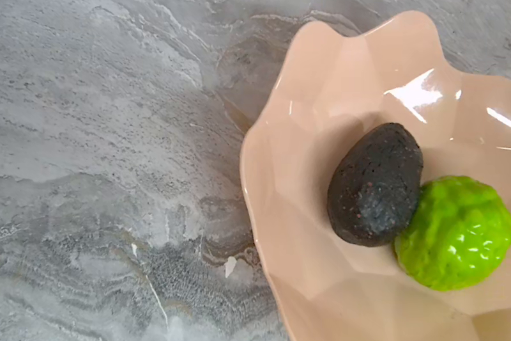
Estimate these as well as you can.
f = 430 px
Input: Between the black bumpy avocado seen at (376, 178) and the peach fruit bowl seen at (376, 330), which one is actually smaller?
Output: The black bumpy avocado
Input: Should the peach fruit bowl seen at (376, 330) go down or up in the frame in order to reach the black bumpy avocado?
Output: Up
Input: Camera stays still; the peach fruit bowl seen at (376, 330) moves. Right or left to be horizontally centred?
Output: Left
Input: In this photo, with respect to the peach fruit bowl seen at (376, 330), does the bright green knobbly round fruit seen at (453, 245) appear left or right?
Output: Right
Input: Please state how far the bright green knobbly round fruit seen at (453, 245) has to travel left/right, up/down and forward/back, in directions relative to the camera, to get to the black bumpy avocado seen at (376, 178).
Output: Left 4.6 cm / up 3.8 cm / forward 0.6 cm
